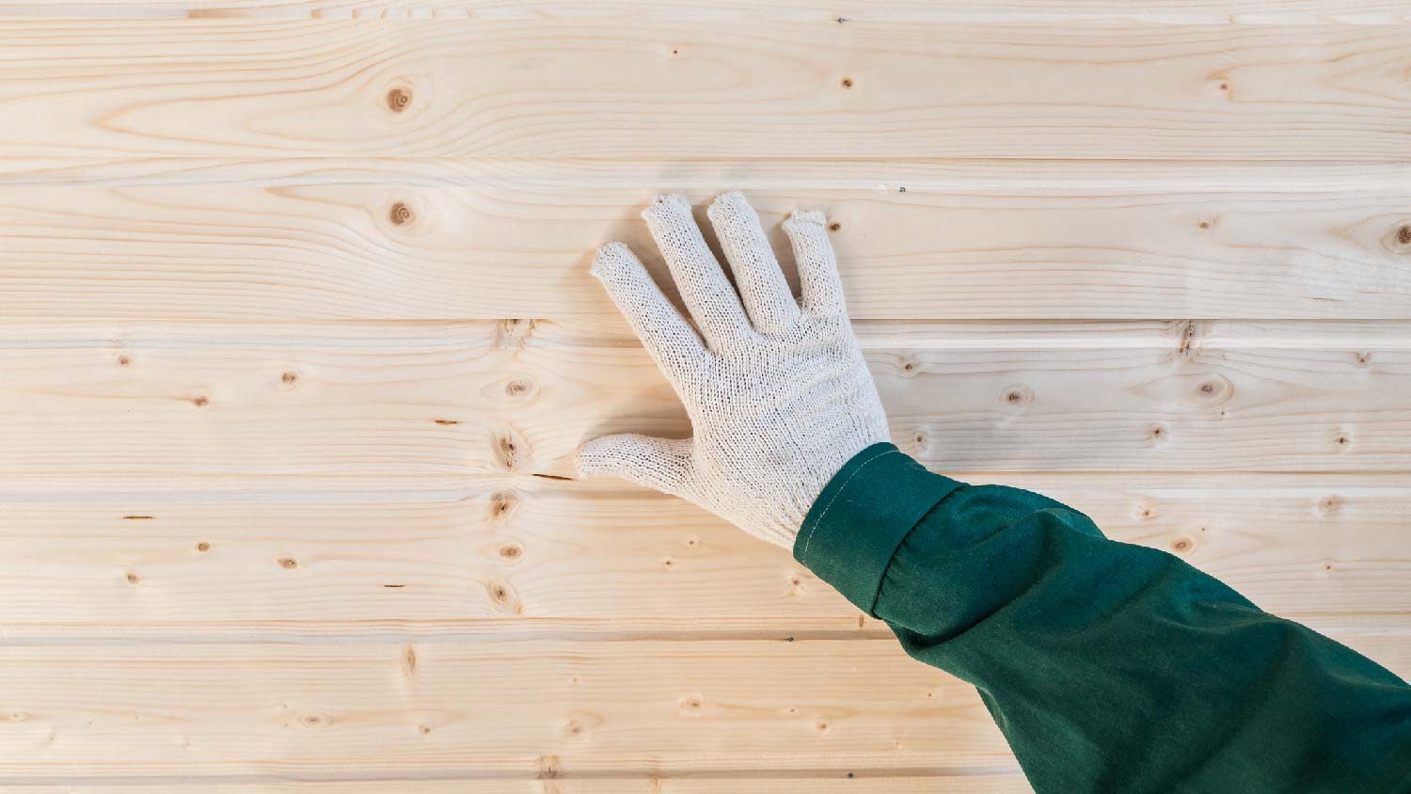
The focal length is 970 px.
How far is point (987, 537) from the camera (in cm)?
48.6
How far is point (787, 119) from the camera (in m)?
0.569
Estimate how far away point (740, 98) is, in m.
0.565
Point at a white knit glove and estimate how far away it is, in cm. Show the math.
Location: (744, 369)
Edge pixels: (710, 208), (784, 546)
Size in pixels = sqrt((784 - 710)^2 + (546 - 208)^2) = 346 px
Physical size ≈ 20.4 cm
Depth = focal length * physical size / size in pixels = 970 * 20.4 / 346 = 57.2 cm
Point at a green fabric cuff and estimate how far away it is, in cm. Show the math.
Location: (866, 519)
Edge pixels: (823, 579), (911, 458)
Size in pixels = sqrt((911 - 823)^2 + (579 - 458)^2) = 150 px
Physical size ≈ 8.1 cm
Depth = focal length * physical size / size in pixels = 970 * 8.1 / 150 = 52.4 cm
